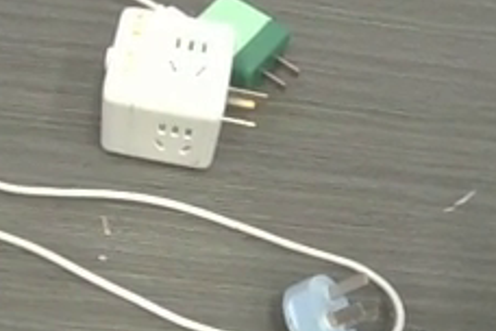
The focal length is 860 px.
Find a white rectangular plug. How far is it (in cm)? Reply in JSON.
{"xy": [168, 66], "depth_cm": 39.9}
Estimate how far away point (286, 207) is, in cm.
43.7
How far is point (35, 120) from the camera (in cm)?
44.6
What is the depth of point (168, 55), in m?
0.401
